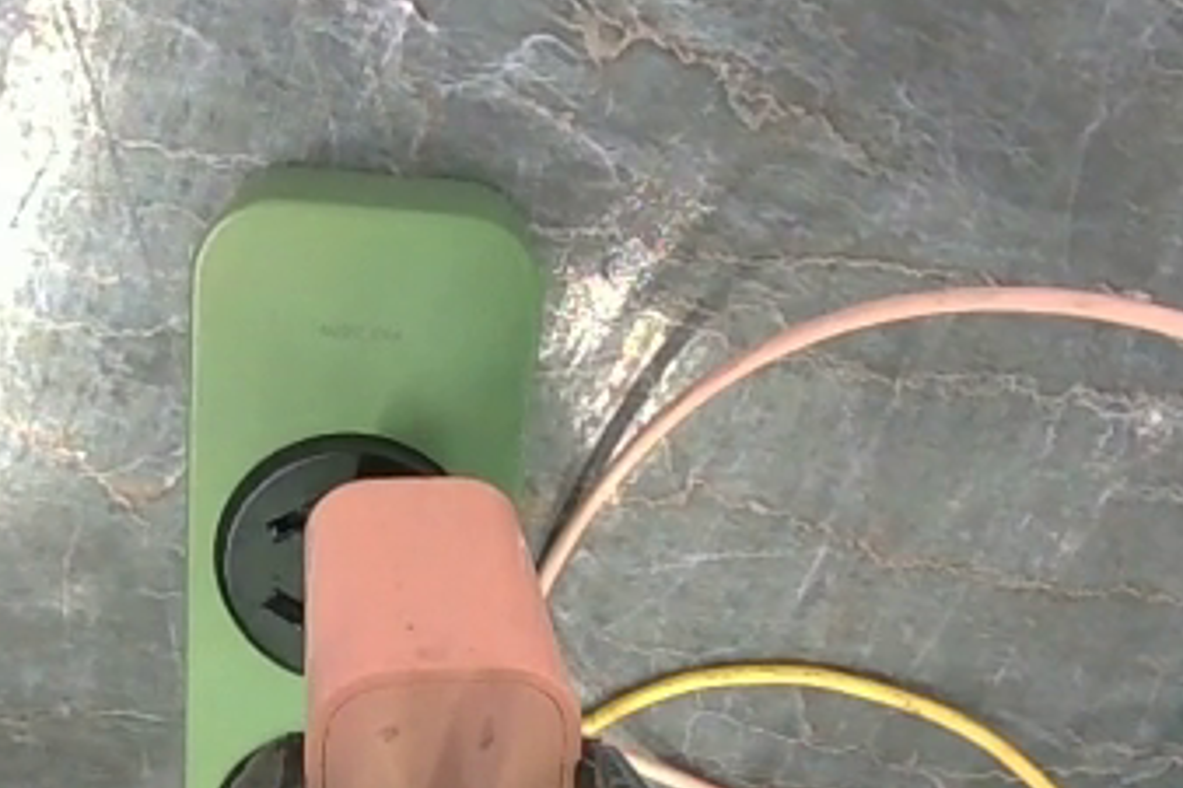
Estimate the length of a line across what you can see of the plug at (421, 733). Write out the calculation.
Actual size: about 2.7 cm
Opposite edges: (306, 733), (575, 733)
Size in pixels = 575 - 306 = 269 px
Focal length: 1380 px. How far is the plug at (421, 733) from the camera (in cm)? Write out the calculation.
Distance = focal length * actual size / size in pixels = 1380 * 2.7 / 269 = 13.9 cm
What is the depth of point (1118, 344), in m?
0.209
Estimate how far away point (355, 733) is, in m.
0.135
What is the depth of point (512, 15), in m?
0.188
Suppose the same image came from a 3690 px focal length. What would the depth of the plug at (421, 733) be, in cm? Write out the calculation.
Distance = focal length * actual size / size in pixels = 3690 * 2.7 / 269 = 37.0 cm
